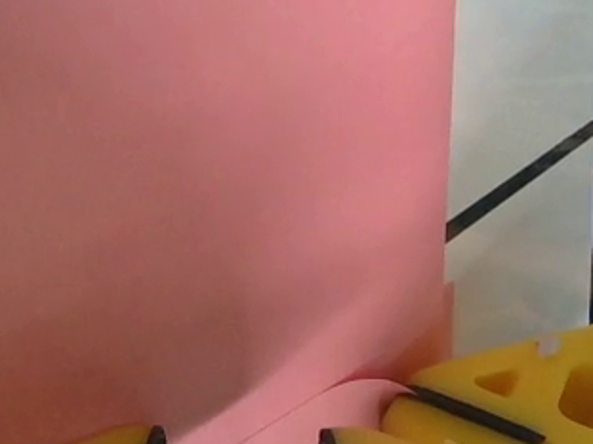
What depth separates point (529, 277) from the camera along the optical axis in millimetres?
163

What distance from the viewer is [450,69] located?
0.12 m

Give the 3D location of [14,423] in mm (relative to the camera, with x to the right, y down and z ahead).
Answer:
(-29, 21, 77)

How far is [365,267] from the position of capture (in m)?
0.12

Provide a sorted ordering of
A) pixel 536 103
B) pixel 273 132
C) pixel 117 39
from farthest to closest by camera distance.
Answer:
pixel 536 103
pixel 273 132
pixel 117 39

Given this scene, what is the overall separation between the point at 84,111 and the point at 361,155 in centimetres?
4.7

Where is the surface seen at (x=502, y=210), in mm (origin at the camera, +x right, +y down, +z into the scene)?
(39, -2, 148)

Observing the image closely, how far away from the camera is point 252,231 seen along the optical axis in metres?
0.10

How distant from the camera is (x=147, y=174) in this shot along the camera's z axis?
82 mm

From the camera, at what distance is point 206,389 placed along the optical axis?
97mm

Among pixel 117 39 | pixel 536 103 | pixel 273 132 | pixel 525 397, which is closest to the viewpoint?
pixel 117 39

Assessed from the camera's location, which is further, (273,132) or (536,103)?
(536,103)

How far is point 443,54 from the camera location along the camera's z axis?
120mm

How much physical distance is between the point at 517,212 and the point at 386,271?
44mm

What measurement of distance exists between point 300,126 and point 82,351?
4.0 cm

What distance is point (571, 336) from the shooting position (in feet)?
0.41

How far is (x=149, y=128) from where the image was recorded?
3.17 inches

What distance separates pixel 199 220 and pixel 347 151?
0.091ft

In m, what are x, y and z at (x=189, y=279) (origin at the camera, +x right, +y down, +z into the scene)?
(-0.013, 0.007, 0.090)

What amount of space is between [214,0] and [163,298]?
35 mm

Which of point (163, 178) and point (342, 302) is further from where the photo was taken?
point (342, 302)

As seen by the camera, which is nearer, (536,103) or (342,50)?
(342,50)
